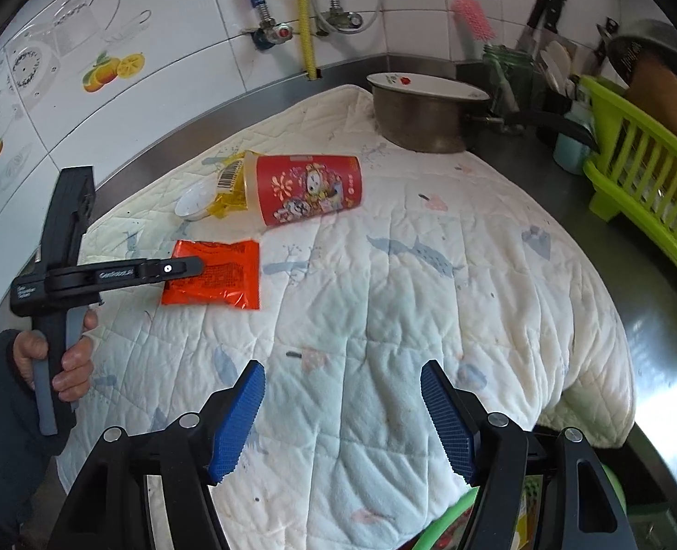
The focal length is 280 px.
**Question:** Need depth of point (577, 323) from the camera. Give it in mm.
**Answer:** approximately 176 mm

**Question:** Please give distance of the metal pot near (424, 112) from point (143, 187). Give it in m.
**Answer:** approximately 0.420 m

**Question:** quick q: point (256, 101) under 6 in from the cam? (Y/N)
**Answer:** N

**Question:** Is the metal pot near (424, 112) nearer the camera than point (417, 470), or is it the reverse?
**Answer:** point (417, 470)

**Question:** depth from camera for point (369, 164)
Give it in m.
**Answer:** approximately 0.366 m

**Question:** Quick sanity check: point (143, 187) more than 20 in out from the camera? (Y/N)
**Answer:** N

